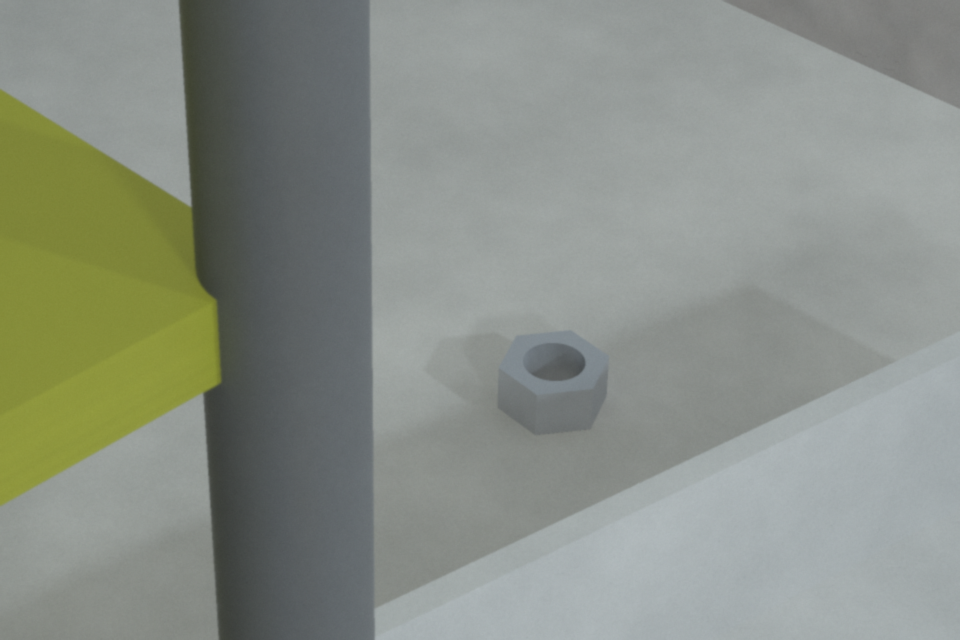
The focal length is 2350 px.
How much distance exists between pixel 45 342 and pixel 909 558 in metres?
0.33

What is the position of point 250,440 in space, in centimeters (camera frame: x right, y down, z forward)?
(-2.9, 1.5, 29.5)

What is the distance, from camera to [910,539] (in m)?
0.57

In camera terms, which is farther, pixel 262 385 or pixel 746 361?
pixel 746 361

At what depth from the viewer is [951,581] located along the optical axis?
0.56 metres

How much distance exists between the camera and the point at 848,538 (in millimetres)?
558

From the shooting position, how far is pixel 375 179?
0.70 meters

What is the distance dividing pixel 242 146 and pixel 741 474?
0.27 meters

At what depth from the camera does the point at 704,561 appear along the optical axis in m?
0.53

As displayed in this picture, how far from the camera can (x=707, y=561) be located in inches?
20.74

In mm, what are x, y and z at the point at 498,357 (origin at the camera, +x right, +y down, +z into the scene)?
(5, 10, 635)

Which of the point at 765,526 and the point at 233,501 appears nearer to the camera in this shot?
the point at 233,501

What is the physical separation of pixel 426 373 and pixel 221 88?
36.6 cm

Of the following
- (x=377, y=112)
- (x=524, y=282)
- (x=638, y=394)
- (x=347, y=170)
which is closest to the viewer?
(x=347, y=170)

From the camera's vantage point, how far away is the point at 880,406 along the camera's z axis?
53.8 cm

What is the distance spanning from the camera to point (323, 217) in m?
0.28

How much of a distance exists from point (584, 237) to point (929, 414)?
0.16 meters
